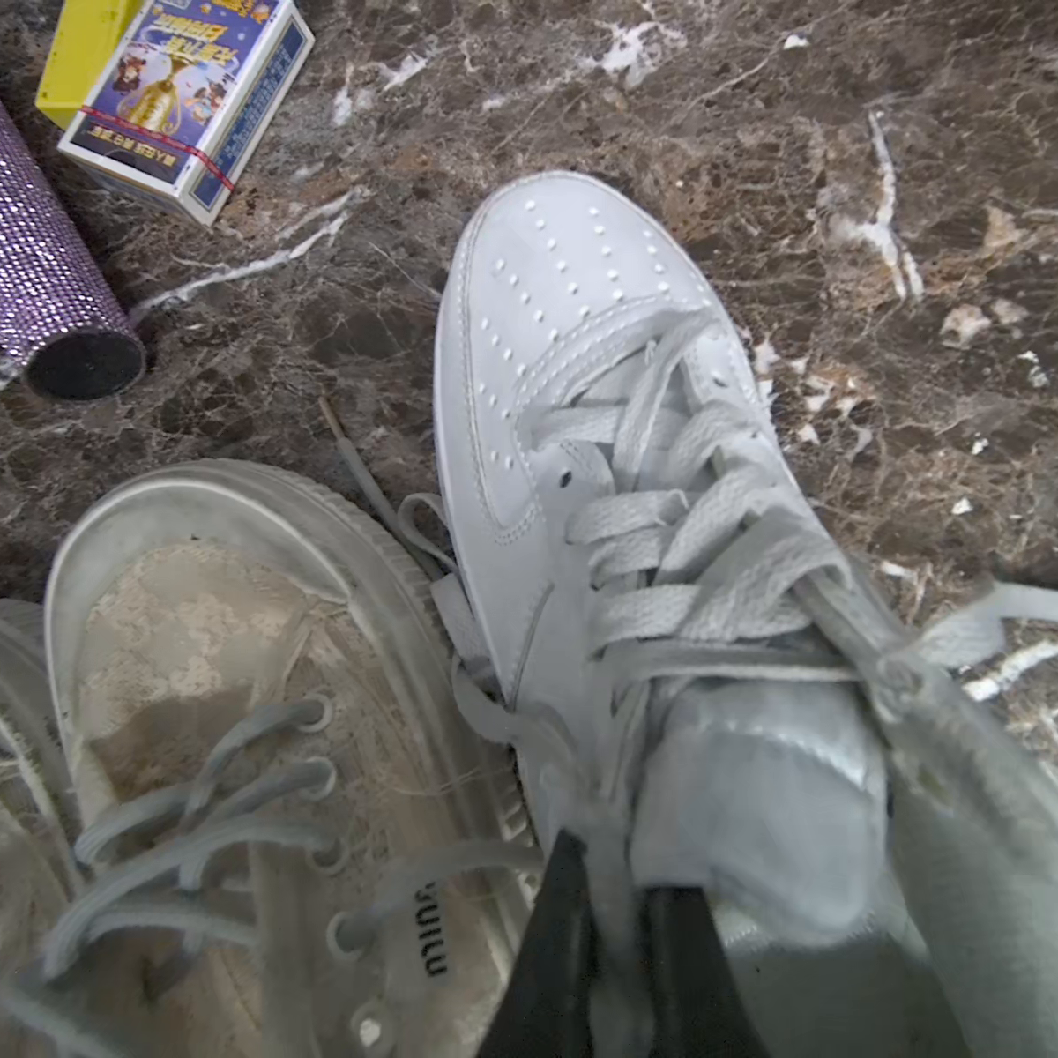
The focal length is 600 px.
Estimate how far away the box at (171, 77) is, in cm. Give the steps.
Actual size: about 6.3 cm
Opposite edges: (118, 48), (262, 129)
Size in the image = sqrt((262 - 118)^2 + (129 - 48)^2) = 165 px
Depth = focal length * actual size / size in the image = 600 * 6.3 / 165 = 22.9 cm
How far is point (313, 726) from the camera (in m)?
0.140
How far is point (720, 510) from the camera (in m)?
0.108
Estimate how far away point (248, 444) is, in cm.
21.8
